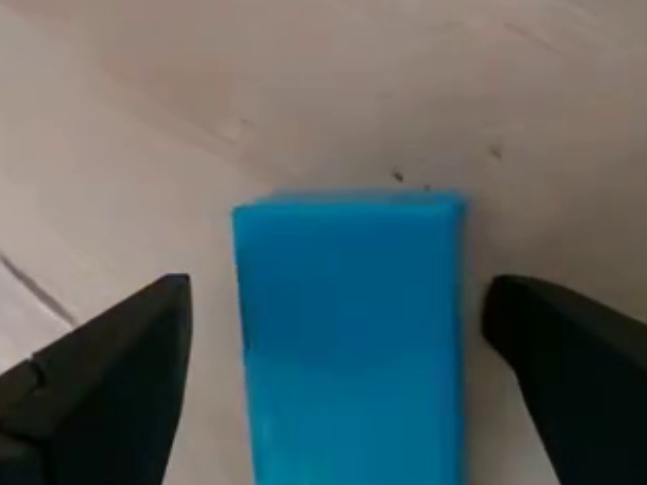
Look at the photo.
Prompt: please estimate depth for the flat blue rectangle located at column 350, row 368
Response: 9.4 centimeters

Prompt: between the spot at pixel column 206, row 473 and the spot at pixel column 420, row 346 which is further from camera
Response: the spot at pixel column 206, row 473

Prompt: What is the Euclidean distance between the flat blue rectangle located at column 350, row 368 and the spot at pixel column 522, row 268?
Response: 3.0 centimeters

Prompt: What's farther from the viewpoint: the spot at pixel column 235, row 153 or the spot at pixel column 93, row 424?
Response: the spot at pixel column 235, row 153

